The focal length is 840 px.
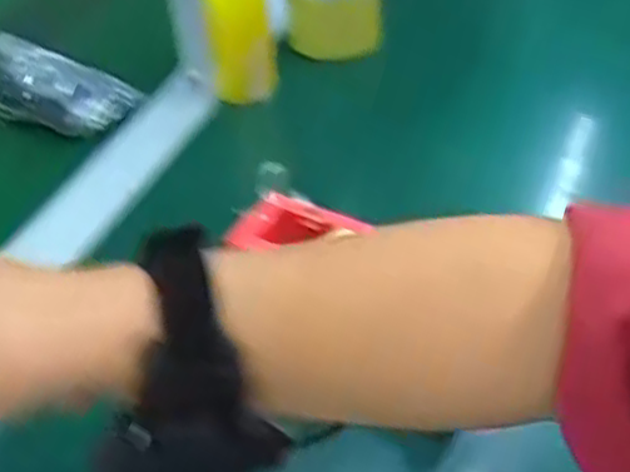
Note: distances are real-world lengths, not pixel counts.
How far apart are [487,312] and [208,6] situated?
1.438ft

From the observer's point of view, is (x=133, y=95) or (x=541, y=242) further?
(x=133, y=95)

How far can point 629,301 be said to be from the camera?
0.264 metres

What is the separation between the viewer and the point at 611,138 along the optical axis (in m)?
1.247

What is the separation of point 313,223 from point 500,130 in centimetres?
88.3

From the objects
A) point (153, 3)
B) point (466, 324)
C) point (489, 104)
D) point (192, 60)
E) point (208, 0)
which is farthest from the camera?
point (489, 104)

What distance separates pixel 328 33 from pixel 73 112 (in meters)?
0.232

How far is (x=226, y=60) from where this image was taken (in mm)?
690

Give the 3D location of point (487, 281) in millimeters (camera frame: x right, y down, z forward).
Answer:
(61, 16, 300)

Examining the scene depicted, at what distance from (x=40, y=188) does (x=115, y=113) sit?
0.392m

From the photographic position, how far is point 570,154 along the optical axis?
1.290m

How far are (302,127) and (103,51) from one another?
0.551 metres

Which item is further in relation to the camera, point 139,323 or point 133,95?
point 133,95

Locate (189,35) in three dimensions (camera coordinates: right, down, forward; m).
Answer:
(-0.106, -0.169, 0.715)

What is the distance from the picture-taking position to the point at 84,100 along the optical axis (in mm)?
680

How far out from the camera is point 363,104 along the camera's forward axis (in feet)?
4.468

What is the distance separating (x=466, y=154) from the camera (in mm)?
1321

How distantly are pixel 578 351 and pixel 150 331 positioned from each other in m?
0.139

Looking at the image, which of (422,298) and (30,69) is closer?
(422,298)

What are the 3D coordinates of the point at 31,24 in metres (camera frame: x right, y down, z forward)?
(-0.297, -0.222, 0.888)

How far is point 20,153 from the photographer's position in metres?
1.000

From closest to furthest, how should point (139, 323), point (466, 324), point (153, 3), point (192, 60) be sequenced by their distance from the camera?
point (139, 323) < point (466, 324) < point (192, 60) < point (153, 3)

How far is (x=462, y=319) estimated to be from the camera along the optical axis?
298 mm
